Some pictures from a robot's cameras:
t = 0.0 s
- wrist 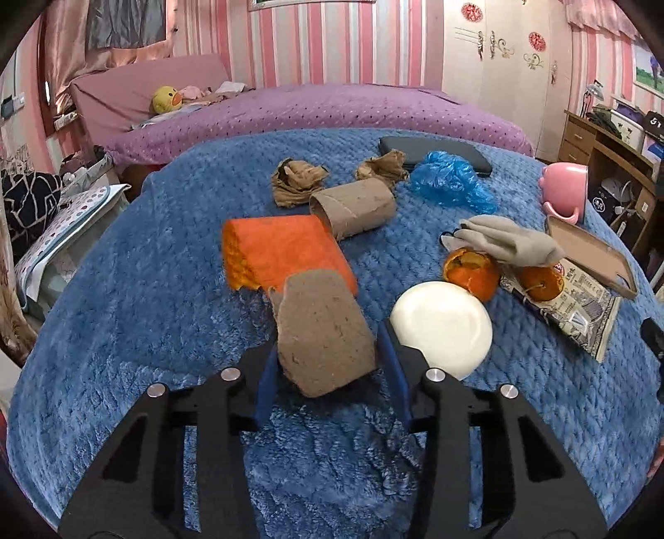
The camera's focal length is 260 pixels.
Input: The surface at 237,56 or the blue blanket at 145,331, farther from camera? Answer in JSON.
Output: {"answer": "surface at 237,56"}
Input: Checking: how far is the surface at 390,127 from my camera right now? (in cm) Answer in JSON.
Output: {"answer_cm": 83.3}
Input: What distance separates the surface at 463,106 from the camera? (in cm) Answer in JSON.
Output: {"answer_cm": 99.3}
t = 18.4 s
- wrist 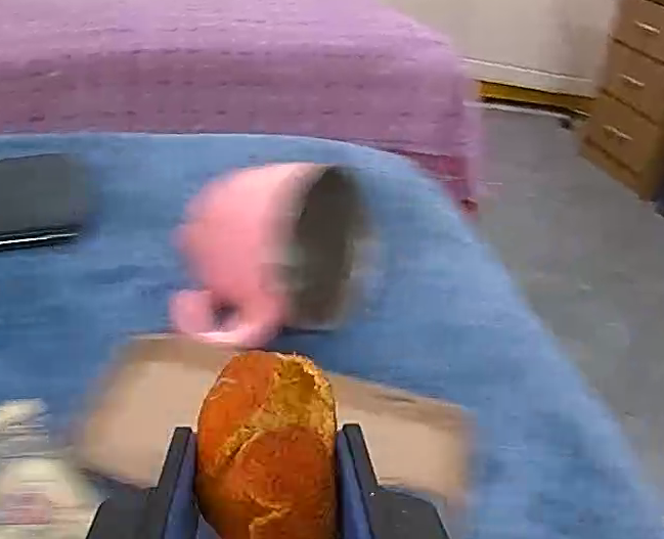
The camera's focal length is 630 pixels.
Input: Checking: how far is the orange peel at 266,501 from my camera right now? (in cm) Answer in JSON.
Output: {"answer_cm": 9.6}
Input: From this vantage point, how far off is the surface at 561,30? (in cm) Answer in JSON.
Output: {"answer_cm": 257.1}
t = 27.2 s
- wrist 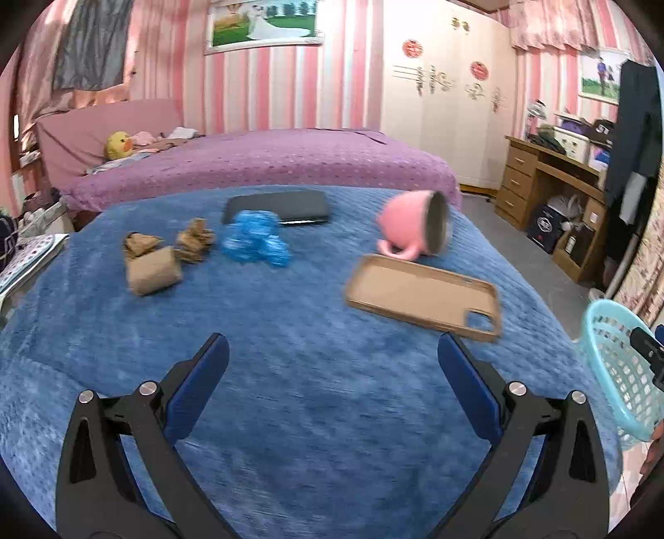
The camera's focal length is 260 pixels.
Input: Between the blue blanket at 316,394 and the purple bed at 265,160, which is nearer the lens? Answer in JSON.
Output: {"answer": "blue blanket"}
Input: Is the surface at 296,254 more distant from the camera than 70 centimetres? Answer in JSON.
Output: {"answer": false}
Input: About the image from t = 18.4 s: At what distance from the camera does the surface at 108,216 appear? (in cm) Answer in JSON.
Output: {"answer_cm": 36.3}
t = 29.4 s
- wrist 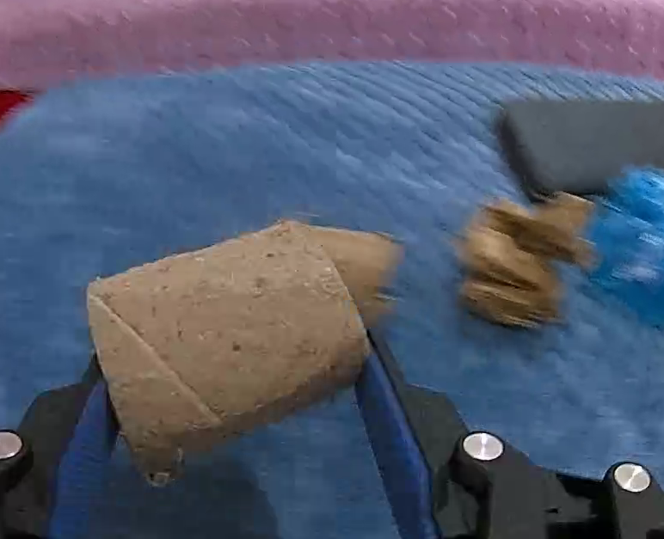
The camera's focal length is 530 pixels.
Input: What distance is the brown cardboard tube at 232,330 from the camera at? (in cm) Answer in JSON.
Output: {"answer_cm": 10.8}
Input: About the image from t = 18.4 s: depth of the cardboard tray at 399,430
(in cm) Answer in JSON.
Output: {"answer_cm": 25.3}
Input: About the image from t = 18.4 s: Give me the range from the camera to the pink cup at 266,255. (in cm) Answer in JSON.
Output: {"answer_cm": 26.5}
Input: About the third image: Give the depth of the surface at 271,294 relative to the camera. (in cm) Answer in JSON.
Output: {"answer_cm": 23.1}
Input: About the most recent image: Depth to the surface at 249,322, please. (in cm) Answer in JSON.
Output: {"answer_cm": 11.0}
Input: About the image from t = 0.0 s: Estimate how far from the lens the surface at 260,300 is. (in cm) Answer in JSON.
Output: {"answer_cm": 15.5}
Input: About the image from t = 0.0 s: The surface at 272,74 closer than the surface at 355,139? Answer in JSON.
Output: {"answer": false}
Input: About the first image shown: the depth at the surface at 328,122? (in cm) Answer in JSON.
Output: {"answer_cm": 83.2}
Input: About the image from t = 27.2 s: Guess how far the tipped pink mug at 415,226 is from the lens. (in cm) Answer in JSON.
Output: {"answer_cm": 26.3}
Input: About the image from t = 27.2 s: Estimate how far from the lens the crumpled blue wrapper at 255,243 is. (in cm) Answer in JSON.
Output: {"answer_cm": 26.0}
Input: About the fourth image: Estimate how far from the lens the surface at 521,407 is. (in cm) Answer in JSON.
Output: {"answer_cm": 17.4}
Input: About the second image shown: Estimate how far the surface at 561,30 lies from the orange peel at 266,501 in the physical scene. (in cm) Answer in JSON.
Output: {"answer_cm": 290.6}
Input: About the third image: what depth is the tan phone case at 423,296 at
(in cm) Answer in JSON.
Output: {"answer_cm": 23.1}
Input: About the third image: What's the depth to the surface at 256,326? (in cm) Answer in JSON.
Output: {"answer_cm": 19.8}
